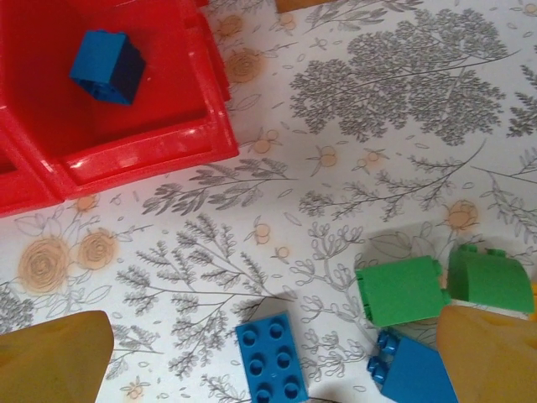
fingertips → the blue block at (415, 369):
114 mm
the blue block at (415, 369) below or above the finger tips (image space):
below
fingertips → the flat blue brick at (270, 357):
107 mm
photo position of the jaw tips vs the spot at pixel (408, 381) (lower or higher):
higher
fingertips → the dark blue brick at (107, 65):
216 mm
